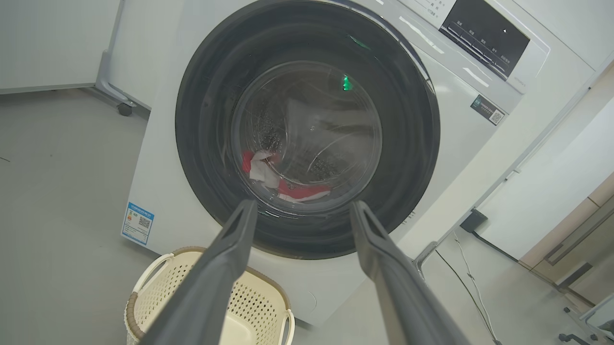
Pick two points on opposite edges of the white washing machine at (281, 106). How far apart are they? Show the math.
Real span: about 56.8 cm
Endpoints: (169, 54), (449, 184)
Span in the image = sqrt((449 - 169)^2 + (184 - 54)^2) = 309 px
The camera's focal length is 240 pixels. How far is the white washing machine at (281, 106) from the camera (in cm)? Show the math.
Distance = focal length * real span / span in the image = 240 * 56.8 / 309 = 44.1 cm
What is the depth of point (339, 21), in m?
0.35
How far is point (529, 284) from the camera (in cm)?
243.2
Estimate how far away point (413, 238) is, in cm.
117.2
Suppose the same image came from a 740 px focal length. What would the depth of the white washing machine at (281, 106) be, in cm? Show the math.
Distance = focal length * real span / span in the image = 740 * 56.8 / 309 = 136.0 cm
